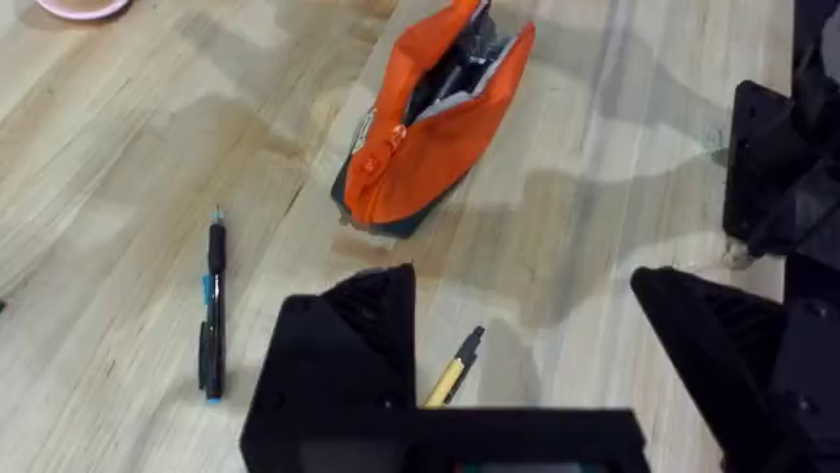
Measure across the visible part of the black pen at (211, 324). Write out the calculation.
Real span ≈ 13.2 cm
Edge pixels: (210, 402), (213, 221)
Span in pixels = sqrt((213 - 210)^2 + (402 - 221)^2) = 181 px
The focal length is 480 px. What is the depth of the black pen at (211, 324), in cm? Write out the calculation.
Depth = focal length * real span / span in pixels = 480 * 13.2 / 181 = 35.0 cm
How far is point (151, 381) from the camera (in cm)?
32.8
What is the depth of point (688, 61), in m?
0.544
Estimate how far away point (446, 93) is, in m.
0.410
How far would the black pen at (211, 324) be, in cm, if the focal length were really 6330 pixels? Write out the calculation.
Depth = focal length * real span / span in pixels = 6330 * 13.2 / 181 = 461.6 cm
